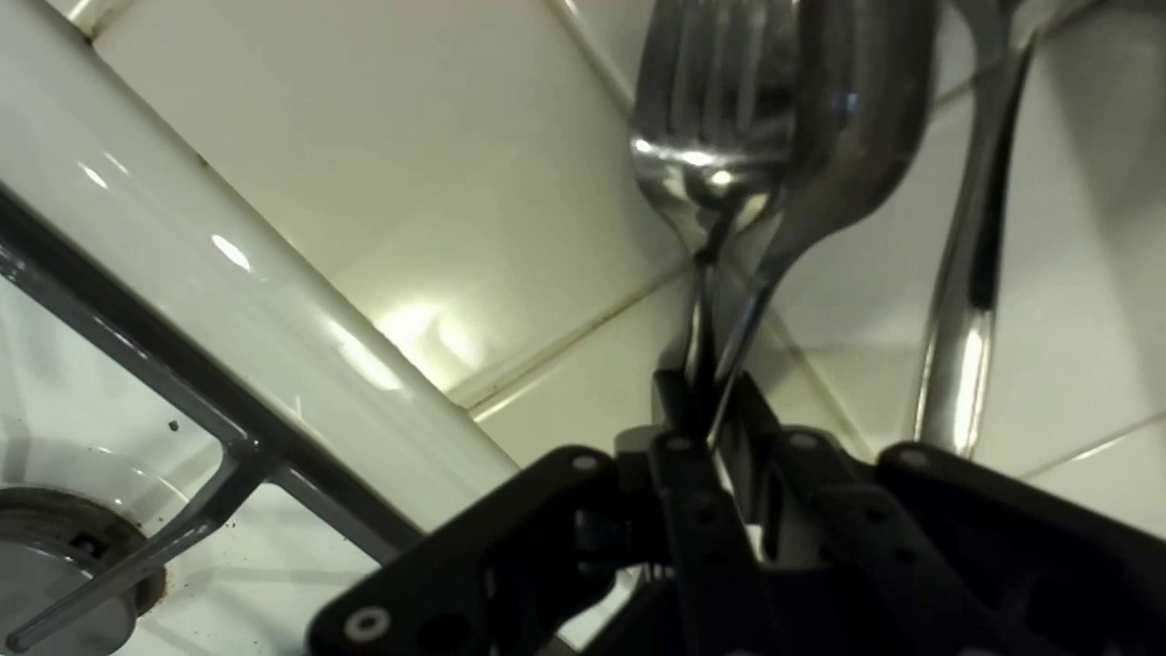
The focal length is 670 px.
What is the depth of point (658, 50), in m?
0.122
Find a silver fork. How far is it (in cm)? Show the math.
Pixel: (714, 87)
Endpoints: (641, 189), (778, 197)
Span in the image = sqrt((778 - 641)^2 + (197 - 189)^2) = 137 px
Real span ≈ 2.6 cm
Distance from the camera = focal length * real span / span in the image = 670 * 2.6 / 137 = 12.7 cm
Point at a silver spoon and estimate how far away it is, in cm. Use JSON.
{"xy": [864, 39], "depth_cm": 10.9}
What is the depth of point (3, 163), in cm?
15.1
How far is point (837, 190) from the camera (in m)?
0.123
